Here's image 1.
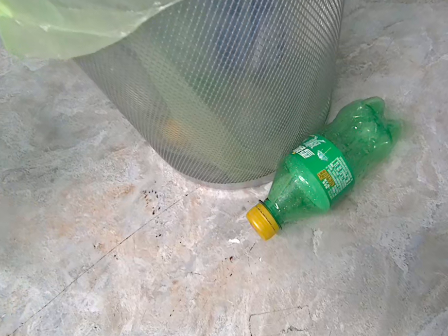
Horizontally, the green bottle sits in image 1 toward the right.
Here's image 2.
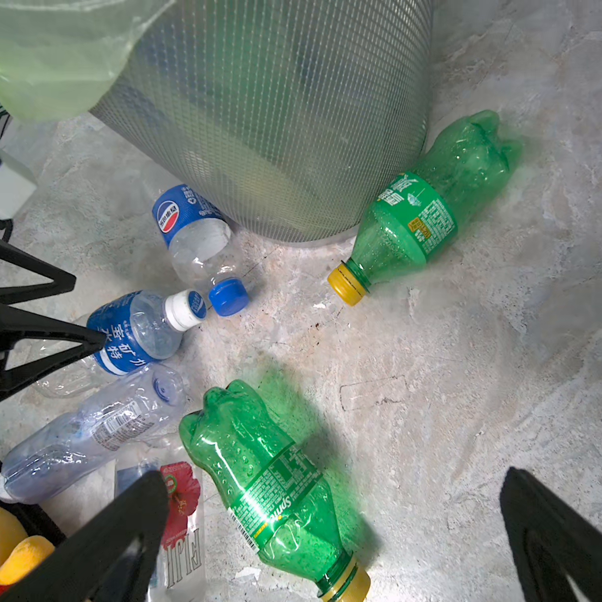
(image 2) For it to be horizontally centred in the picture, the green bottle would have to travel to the left.
